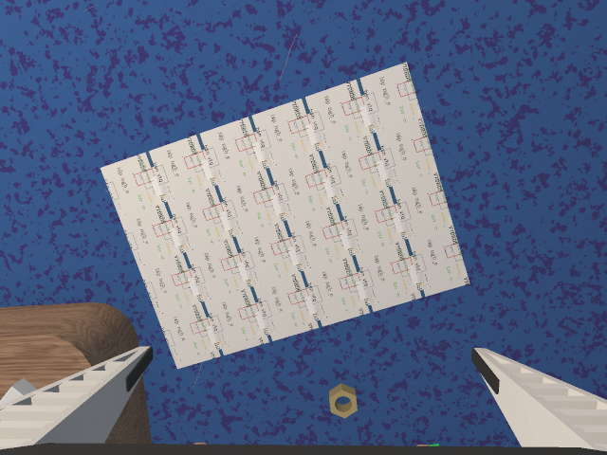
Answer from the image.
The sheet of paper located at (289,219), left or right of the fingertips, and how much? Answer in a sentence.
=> The TCP must translate sideways to align with the sheet of paper located at (289,219), by 0.020m left.
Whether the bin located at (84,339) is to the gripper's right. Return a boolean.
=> false
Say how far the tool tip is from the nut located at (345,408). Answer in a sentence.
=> The nut located at (345,408) is located 0.329m from the end effector's fingertips.
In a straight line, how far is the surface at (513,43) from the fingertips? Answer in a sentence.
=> The gap between the jaw tips and the surface at (513,43) is about 0.363m.
